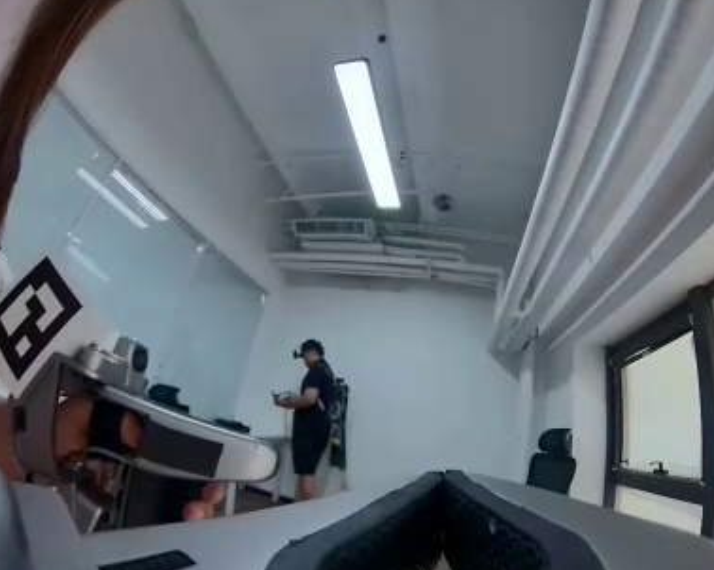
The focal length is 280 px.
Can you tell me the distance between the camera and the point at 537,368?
2.19m

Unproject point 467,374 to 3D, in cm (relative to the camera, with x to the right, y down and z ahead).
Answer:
(112.6, 92.8, 270.8)

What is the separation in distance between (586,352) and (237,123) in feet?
12.77

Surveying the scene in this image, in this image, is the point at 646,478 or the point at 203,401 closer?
the point at 646,478

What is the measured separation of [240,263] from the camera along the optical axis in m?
3.28

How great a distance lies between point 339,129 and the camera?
2607mm

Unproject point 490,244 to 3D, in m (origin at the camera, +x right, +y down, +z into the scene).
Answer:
(1.453, -0.495, 2.973)

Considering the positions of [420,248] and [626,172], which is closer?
[626,172]

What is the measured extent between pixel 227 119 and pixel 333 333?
2.58 m

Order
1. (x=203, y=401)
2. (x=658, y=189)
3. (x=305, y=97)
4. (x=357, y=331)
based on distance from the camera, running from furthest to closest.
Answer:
1. (x=357, y=331)
2. (x=203, y=401)
3. (x=305, y=97)
4. (x=658, y=189)

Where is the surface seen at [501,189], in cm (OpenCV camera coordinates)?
(130.5, -95.1, 245.0)

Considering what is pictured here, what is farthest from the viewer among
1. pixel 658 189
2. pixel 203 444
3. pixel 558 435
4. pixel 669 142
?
pixel 558 435

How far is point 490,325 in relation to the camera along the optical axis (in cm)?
288.5

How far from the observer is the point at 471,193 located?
2621mm

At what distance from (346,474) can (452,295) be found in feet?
7.62

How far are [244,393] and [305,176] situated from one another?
255.7 cm

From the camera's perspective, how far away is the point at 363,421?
111.34 inches

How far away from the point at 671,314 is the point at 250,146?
3984mm

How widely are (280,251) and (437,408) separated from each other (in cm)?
278.7

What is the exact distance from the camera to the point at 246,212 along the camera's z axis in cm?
331.9

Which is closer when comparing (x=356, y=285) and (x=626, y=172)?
(x=626, y=172)

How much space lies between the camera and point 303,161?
296.8cm

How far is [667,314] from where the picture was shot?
2.888 feet
